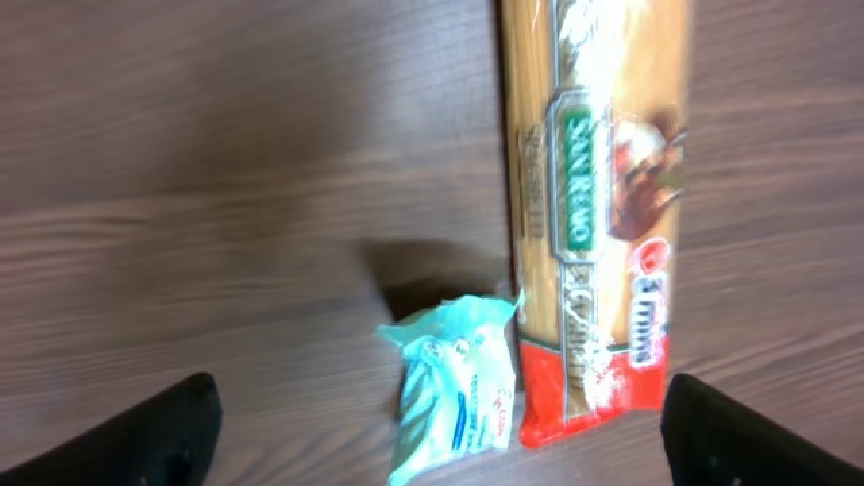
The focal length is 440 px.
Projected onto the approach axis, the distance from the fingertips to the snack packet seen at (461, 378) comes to 4 in.
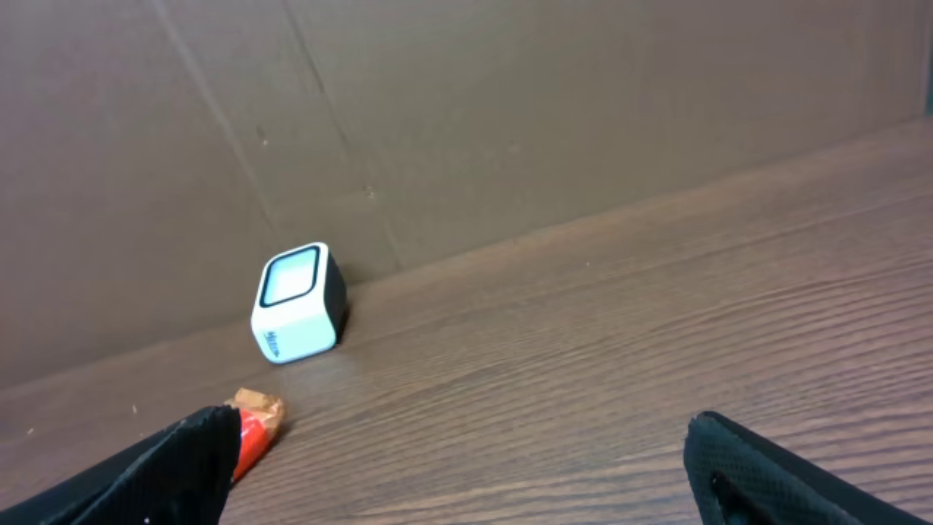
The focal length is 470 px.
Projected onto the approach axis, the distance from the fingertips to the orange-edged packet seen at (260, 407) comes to 11 in.
